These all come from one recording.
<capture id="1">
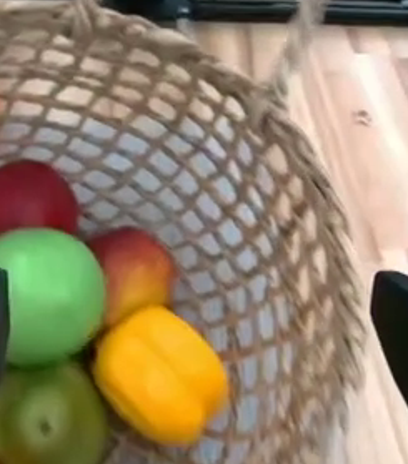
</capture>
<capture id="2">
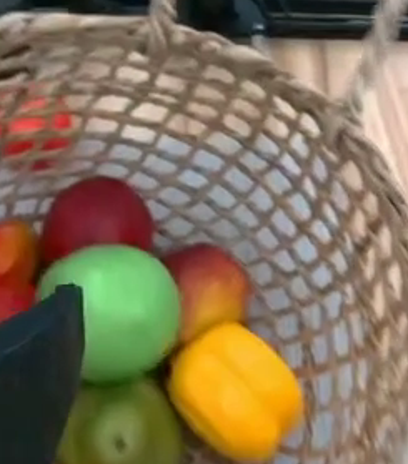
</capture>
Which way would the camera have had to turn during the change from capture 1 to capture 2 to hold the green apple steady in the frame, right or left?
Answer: Right
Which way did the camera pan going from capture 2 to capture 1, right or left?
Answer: Right
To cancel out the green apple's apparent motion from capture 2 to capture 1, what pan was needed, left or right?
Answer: Left
